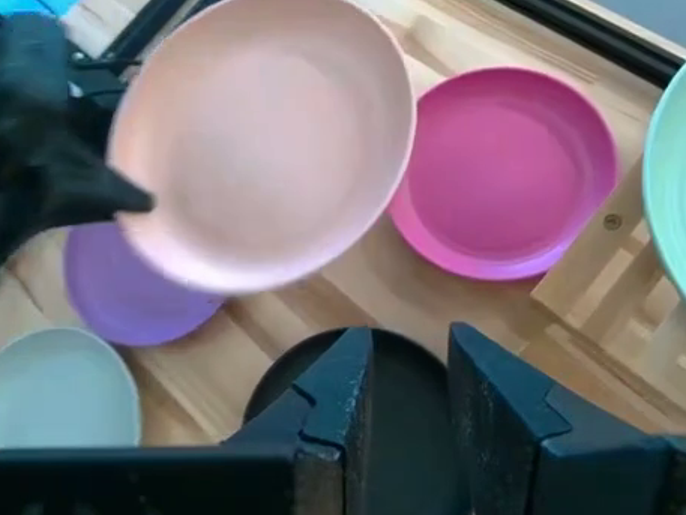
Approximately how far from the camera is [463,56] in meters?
0.471

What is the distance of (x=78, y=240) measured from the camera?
0.500 m

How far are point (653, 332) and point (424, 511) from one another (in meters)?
0.238

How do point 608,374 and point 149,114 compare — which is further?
point 608,374

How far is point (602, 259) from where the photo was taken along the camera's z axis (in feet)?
0.780

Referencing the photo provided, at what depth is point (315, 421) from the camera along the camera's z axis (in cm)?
6.3

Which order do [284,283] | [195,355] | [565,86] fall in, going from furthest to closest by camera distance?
[195,355], [565,86], [284,283]

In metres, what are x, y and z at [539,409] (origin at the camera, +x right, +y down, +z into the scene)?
(0.027, 0.021, 0.066)

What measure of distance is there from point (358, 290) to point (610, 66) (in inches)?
12.12

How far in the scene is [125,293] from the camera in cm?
48.8

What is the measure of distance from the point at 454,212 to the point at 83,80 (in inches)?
16.69

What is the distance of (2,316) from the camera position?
1.730 ft

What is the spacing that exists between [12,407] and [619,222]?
21.91 inches

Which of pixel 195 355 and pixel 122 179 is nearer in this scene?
pixel 122 179

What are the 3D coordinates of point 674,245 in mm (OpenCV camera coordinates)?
(144, -5, 203)

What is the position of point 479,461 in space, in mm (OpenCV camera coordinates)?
(23, 35, 81)

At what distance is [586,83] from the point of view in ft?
1.423

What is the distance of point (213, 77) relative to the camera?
328mm

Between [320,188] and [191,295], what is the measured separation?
0.766 feet

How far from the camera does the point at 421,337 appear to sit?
0.416m

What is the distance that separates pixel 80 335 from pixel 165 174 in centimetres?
23.7

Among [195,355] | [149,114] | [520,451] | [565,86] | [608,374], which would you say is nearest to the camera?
[520,451]
